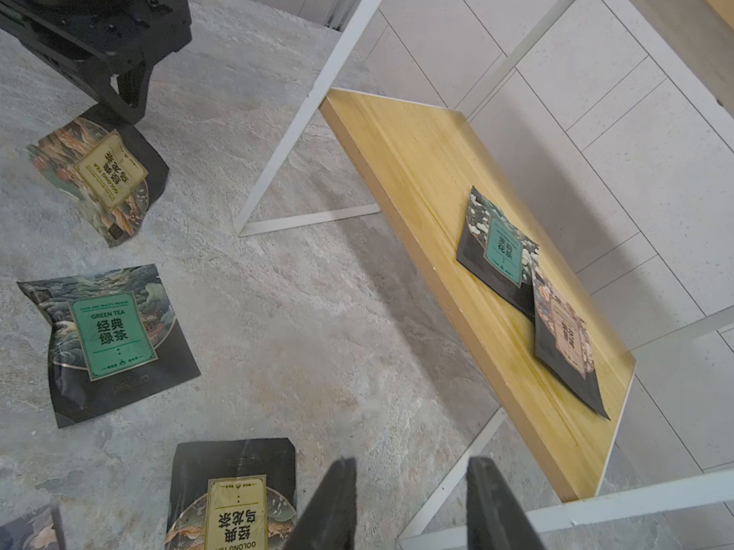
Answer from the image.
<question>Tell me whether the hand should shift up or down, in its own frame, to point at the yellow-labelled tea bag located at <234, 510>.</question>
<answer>Move down.</answer>
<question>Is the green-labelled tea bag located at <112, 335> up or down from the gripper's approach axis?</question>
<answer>You'd move down.</answer>
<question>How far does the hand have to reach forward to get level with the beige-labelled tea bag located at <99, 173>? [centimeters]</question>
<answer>About 20.0 centimeters, forward only.</answer>
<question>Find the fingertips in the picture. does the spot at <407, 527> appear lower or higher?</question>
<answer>The spot at <407, 527> is lower in the picture.</answer>
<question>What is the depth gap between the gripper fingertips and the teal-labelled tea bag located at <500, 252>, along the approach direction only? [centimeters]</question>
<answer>Still 20.0 centimeters.</answer>
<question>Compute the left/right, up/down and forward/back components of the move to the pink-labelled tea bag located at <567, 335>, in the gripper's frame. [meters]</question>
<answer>Go 0.112 meters right, 0.089 meters down and 0.167 meters forward.</answer>
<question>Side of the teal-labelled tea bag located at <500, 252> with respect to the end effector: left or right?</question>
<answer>The answer is right.</answer>
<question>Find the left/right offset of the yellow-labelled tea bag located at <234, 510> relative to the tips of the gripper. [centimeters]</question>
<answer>11.2 centimeters left.</answer>
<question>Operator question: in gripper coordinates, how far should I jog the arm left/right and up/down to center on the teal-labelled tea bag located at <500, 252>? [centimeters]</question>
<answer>The in-plane displacement from the gripper axis to the teal-labelled tea bag located at <500, 252> amounts to 6.5 centimeters right and 4.3 centimeters down.</answer>
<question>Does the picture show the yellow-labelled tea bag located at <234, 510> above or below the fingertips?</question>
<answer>In the picture, the yellow-labelled tea bag located at <234, 510> is below the fingertips.</answer>
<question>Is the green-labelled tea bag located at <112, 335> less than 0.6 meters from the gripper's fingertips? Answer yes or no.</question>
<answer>Yes.</answer>
